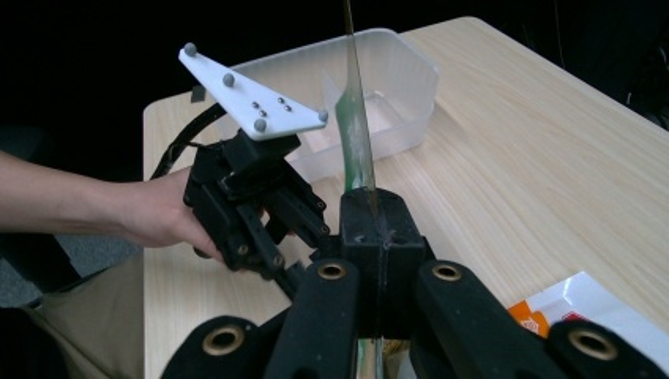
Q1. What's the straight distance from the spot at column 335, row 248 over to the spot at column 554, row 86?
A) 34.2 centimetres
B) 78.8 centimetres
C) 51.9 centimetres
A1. C

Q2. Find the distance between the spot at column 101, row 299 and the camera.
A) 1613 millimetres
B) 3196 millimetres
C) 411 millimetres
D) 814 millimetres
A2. C

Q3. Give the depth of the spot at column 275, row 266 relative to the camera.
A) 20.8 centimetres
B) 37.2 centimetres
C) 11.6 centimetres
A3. A

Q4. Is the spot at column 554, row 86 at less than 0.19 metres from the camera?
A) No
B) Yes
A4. A

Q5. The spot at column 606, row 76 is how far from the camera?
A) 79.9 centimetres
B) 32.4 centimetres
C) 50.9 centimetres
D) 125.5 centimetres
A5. D

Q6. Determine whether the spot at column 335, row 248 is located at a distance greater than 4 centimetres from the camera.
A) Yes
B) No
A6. A

